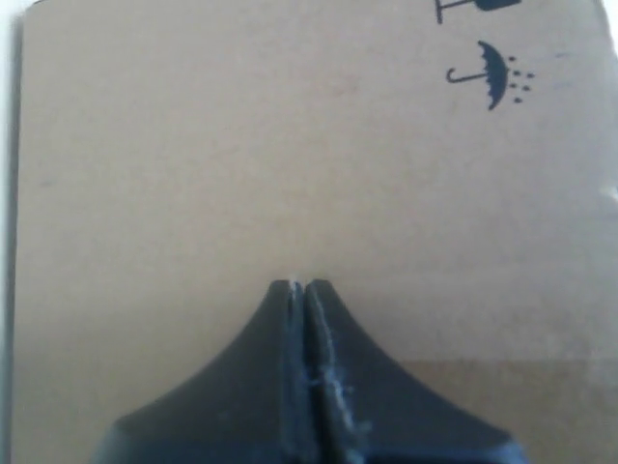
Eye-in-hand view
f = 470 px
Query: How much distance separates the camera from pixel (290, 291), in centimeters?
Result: Somewhere near 10.8 centimeters.
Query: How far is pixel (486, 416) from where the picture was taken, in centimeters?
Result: Looks like 12.2 centimeters.
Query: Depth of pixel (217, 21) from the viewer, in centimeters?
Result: Estimated at 17.3 centimeters.
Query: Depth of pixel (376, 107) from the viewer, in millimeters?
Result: 149 millimeters, roughly.
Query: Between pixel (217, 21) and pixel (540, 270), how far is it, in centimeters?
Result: The distance is about 13.4 centimeters.
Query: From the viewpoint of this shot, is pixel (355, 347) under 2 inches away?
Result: nope
